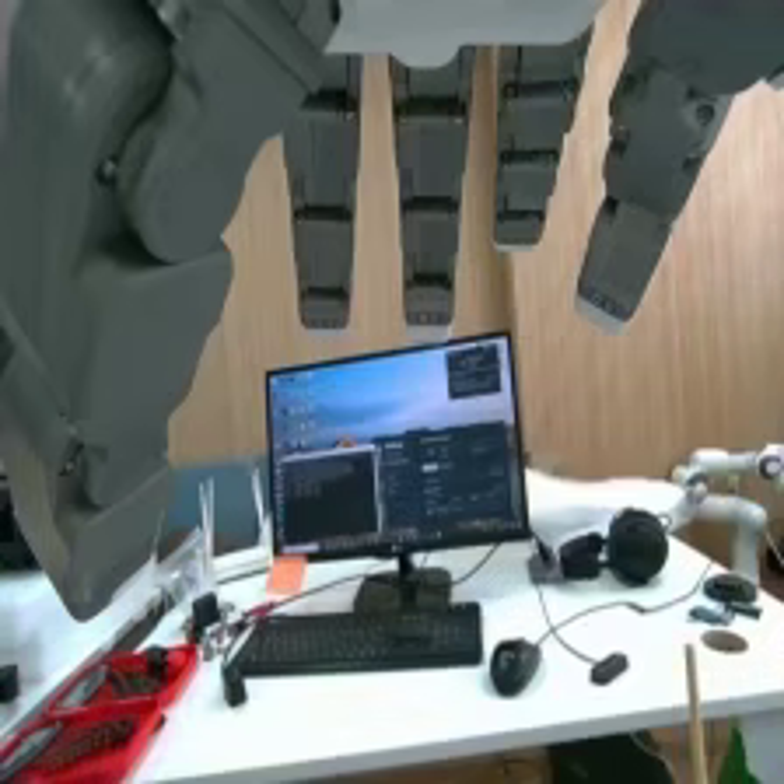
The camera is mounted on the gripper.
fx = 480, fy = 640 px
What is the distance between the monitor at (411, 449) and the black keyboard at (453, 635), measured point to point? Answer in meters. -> roughly 0.297 meters
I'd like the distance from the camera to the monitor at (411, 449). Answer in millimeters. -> 1006 millimeters, roughly.
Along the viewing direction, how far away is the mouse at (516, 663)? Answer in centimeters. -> The mouse at (516, 663) sits about 69.4 centimeters away.
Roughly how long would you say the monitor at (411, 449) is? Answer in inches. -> Somewhere around 20.8 inches.
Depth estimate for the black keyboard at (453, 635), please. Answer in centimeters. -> Roughly 82.2 centimeters.
